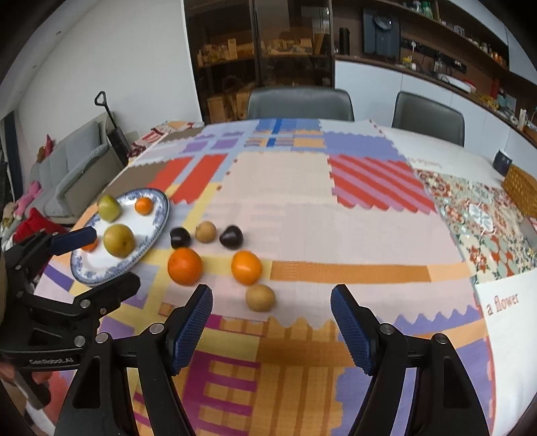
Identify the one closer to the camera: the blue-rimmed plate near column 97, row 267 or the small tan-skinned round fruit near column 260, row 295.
the small tan-skinned round fruit

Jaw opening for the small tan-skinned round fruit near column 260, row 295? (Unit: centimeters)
2.7 centimeters

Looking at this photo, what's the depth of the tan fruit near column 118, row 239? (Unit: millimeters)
218 millimeters

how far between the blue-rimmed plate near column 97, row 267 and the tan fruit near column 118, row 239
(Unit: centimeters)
7.7 centimeters

